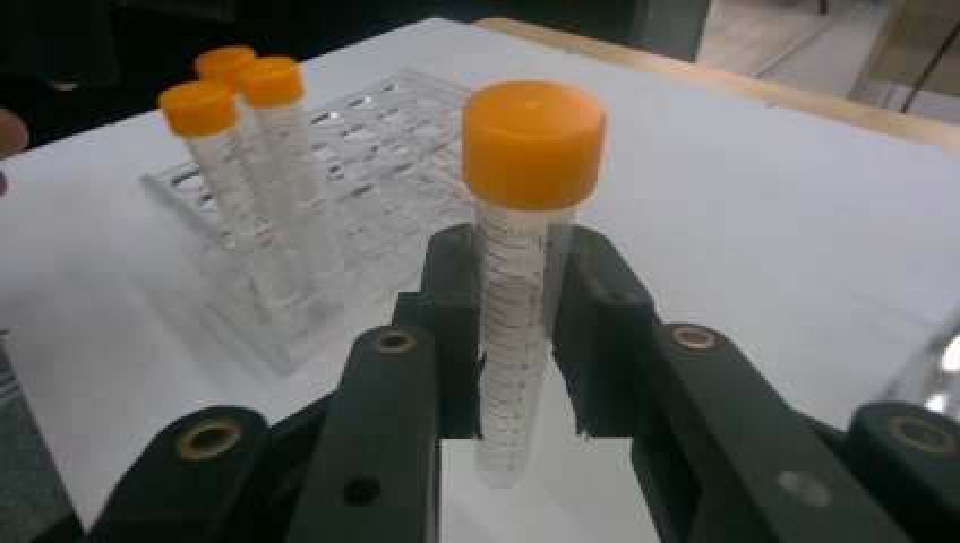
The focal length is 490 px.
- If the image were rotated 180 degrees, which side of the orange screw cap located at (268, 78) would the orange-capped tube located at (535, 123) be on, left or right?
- left
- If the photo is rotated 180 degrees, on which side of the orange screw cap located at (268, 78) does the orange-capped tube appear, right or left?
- left
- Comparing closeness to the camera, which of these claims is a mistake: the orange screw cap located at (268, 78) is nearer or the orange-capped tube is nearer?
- the orange screw cap is nearer
